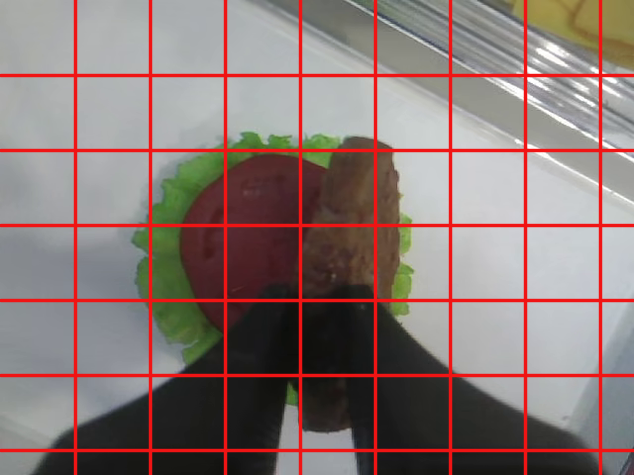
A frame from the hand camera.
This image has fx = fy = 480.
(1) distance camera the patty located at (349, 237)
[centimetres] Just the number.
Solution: 11.9
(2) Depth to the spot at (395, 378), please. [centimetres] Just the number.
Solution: 7.5
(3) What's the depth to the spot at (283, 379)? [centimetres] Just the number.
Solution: 10.7
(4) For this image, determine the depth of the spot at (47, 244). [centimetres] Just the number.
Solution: 22.3
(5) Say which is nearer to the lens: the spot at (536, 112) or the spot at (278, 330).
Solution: spot at (278, 330)
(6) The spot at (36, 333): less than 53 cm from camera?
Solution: Yes
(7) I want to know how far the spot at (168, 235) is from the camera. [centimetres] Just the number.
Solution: 20.6
